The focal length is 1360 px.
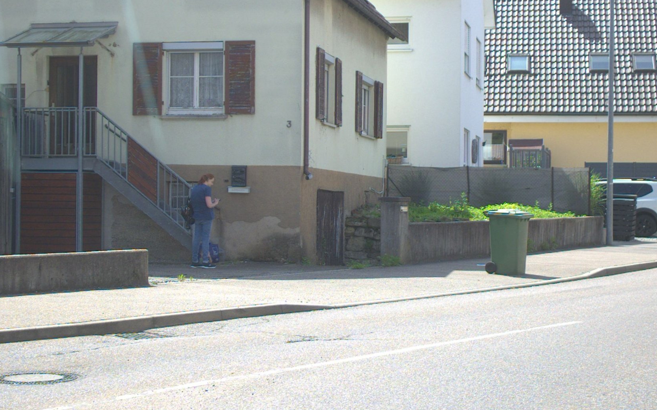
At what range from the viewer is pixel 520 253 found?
881 inches

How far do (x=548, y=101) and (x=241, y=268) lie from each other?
2658cm

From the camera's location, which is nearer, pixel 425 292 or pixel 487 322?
pixel 487 322

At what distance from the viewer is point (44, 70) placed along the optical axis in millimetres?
25441

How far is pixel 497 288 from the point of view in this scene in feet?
65.7

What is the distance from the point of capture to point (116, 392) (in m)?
9.73

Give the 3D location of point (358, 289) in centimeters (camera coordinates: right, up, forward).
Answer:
(43, -119, 1906)

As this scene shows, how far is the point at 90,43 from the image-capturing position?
23719 mm

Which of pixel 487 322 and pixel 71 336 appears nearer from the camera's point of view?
pixel 71 336

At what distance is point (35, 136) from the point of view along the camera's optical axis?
959 inches

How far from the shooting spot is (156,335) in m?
13.9

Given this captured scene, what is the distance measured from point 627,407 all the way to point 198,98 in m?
17.1

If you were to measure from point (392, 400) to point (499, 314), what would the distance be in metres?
6.67

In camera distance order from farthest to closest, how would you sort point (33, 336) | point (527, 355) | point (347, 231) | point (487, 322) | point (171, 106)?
point (347, 231) → point (171, 106) → point (487, 322) → point (33, 336) → point (527, 355)

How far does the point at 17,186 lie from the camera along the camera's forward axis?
78.0 feet

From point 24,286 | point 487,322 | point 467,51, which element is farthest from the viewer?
point 467,51

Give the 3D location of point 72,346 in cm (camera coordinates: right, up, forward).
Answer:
(-240, -132, 1269)

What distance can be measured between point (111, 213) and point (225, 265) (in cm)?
322

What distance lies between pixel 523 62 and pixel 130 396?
135 feet

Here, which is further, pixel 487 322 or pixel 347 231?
pixel 347 231

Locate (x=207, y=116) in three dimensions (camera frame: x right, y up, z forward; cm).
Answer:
(-222, 162, 2481)

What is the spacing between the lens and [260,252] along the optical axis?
24601 millimetres

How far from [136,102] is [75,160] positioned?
5.53 ft
